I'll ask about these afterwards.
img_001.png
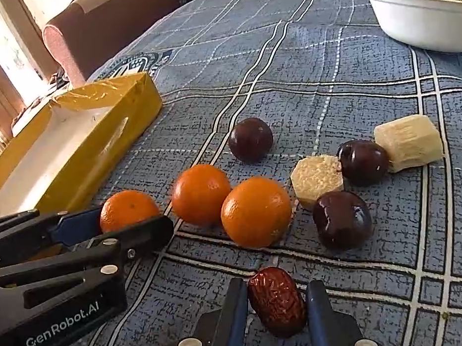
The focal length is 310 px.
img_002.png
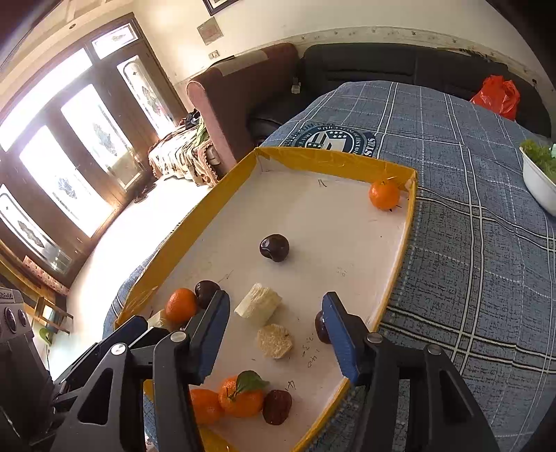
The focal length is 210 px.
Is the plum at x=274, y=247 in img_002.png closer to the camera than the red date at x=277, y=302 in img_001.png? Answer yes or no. no
